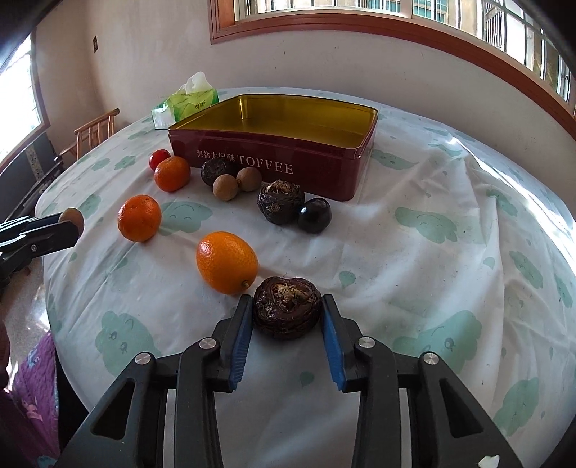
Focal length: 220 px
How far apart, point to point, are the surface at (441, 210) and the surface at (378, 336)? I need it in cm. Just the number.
15.3

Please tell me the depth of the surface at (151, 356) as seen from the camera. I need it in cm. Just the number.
6.4

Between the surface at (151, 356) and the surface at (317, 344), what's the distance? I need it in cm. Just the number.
8.4

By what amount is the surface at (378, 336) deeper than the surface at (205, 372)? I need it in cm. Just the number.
5.0

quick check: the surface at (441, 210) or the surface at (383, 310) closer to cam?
surface at (383, 310)

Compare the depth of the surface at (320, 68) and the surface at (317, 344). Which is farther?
surface at (320, 68)

